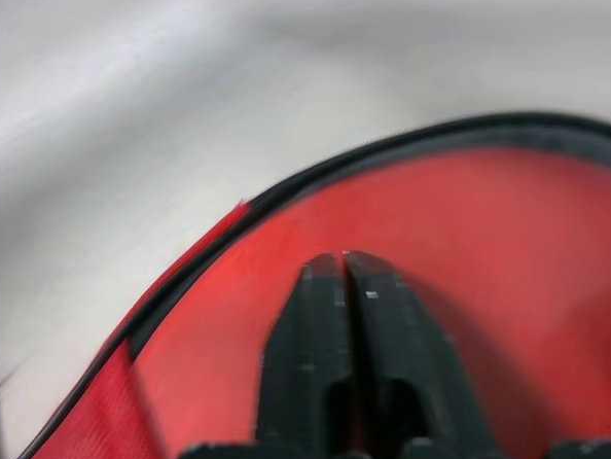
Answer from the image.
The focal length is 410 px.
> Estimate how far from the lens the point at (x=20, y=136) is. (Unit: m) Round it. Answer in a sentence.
From the viewpoint of this photo, the point at (x=20, y=136) is 0.22 m away.
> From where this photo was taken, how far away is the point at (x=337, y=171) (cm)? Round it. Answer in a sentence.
Measured from the camera, the point at (x=337, y=171) is 13 cm away.
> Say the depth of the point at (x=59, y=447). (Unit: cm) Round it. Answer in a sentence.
The point at (x=59, y=447) sits 10 cm from the camera.
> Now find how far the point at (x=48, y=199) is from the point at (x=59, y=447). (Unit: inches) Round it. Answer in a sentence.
The estimated distance from the point at (x=48, y=199) to the point at (x=59, y=447) is 5 in.
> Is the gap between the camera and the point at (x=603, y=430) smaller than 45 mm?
no
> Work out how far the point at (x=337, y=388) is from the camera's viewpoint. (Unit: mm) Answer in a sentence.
From the viewpoint of this photo, the point at (x=337, y=388) is 63 mm away.
